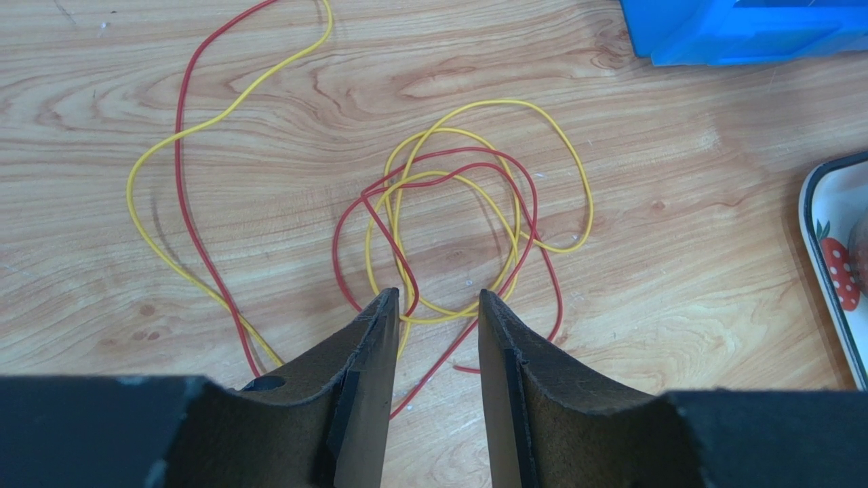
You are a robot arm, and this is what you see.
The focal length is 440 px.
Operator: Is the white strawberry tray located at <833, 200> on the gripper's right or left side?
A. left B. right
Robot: B.
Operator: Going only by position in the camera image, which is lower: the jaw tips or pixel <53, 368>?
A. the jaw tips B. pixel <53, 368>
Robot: B.
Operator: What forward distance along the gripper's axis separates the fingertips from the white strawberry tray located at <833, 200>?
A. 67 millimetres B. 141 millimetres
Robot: B.
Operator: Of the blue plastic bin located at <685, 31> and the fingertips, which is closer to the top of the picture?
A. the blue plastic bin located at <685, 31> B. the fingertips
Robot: A.
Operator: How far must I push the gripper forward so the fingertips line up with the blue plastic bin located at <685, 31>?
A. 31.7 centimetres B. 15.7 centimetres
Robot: B.
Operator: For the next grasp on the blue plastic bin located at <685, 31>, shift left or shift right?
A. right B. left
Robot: A.
